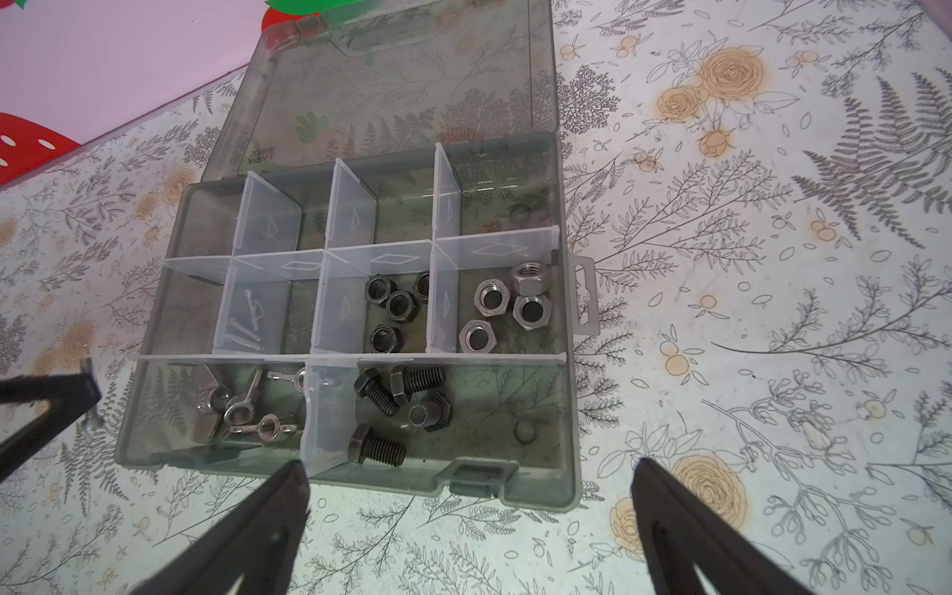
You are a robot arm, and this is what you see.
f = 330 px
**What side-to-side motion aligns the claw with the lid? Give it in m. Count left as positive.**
+0.103

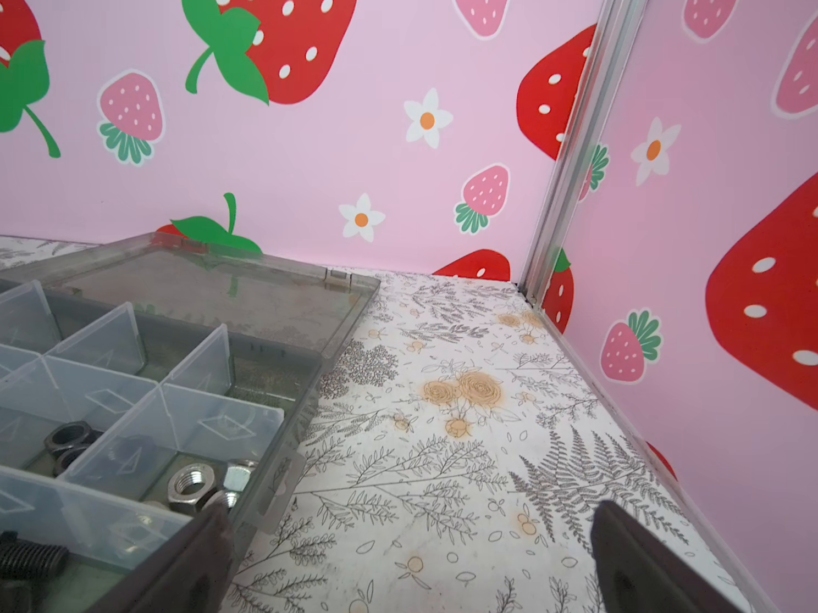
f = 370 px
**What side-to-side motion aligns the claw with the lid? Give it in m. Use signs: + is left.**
+0.146

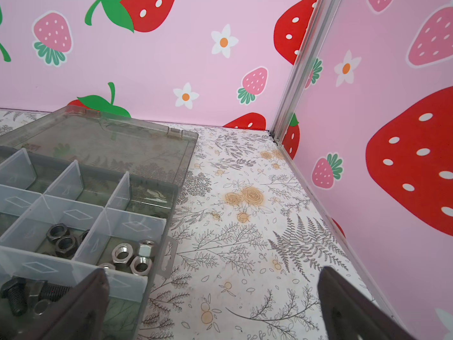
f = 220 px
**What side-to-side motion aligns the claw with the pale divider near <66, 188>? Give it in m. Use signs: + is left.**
+0.201

